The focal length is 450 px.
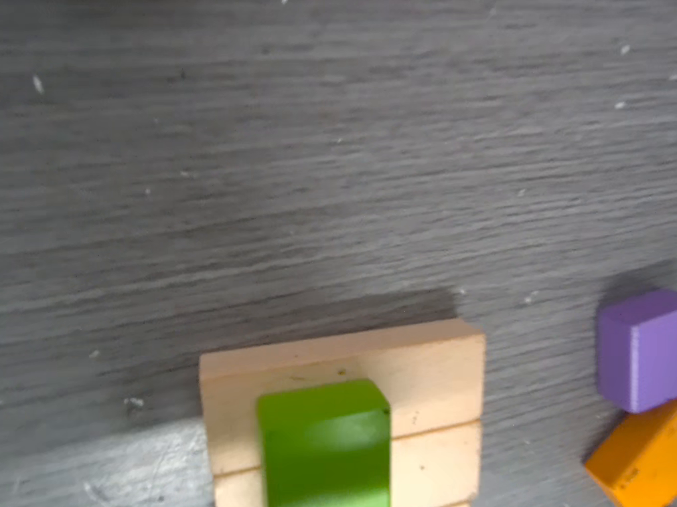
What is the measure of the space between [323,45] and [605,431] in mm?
155

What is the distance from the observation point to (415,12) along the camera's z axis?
0.380 ft

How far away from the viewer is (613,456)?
0.502 feet

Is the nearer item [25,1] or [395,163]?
[25,1]

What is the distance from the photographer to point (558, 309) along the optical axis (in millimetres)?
144

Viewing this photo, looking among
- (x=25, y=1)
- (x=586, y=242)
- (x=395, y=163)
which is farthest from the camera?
(x=586, y=242)

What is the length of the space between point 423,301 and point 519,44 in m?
0.070

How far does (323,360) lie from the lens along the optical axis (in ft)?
0.354

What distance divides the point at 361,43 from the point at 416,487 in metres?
0.110

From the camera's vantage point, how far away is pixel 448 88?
0.121m

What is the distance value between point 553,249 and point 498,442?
6.2 centimetres

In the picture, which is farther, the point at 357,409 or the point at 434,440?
the point at 434,440

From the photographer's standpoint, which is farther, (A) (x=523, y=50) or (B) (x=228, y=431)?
(A) (x=523, y=50)

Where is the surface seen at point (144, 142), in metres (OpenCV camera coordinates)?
(-0.043, -0.023, 0.103)

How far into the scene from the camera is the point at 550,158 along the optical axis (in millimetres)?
134

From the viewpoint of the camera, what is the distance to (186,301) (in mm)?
111

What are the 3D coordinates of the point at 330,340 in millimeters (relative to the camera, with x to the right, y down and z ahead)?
(-2, 22, 118)

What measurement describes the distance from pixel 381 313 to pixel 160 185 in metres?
0.065

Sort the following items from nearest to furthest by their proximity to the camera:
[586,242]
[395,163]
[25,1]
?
1. [25,1]
2. [395,163]
3. [586,242]

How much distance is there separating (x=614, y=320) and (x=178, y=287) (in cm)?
13.0

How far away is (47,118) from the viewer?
9.7cm

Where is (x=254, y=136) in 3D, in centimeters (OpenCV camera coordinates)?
(-2.0, -2.6, 10.9)

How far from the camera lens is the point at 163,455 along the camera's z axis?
0.377 feet
